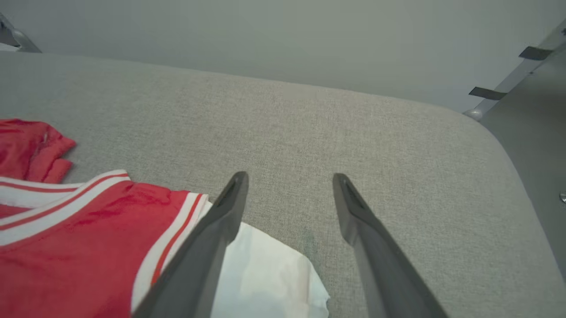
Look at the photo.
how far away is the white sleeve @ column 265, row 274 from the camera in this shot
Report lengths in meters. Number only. 0.157
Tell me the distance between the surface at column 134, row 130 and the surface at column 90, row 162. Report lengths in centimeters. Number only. 4.8
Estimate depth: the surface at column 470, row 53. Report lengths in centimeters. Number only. 35.7
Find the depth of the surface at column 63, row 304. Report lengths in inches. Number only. 5.0
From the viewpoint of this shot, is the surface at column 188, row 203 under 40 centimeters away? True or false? True
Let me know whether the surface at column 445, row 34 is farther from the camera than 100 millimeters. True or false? True
